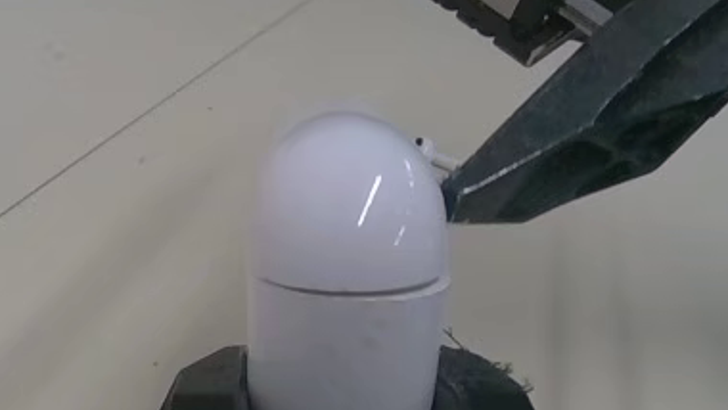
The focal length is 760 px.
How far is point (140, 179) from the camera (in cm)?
35.5
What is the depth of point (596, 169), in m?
0.097
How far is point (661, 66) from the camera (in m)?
0.095
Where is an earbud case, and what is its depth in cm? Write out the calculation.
Position in the image: (345, 386)
Endpoints: (250, 313), (446, 323)
Size in the image = √((446 − 250)² + (323 − 313)²) = 196 px
True size ≈ 2.0 cm
Depth = focal length × true size ÷ size in the image = 760 × 2.0 ÷ 196 = 7.8 cm
